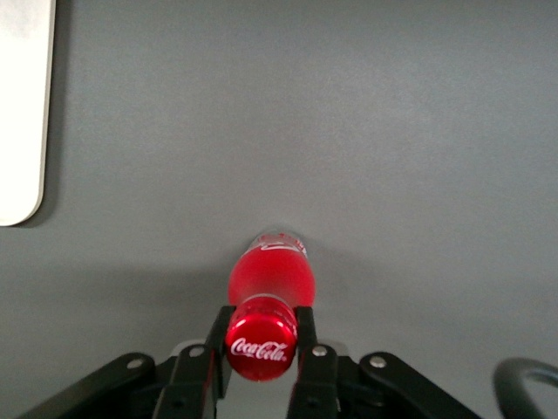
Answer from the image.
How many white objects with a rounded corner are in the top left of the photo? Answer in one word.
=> One
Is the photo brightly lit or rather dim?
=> The photo is rather dim, with soft shadows on the grey surface.
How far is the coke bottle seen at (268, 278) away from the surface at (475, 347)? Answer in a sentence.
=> The distance of the coke bottle seen at (268, 278) from the surface at (475, 347) is about 25.2 centimeters.
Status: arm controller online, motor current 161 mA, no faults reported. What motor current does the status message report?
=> The status message reports a motor current of 161 mA.
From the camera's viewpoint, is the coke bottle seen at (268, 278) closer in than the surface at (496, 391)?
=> Yes.
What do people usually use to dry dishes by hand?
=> A tea towel
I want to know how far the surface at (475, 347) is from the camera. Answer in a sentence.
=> The surface at (475, 347) appears at a camera distance of 31.1 centimeters.
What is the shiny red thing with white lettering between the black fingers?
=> It is a small Coca-Cola bottle with a red cap.
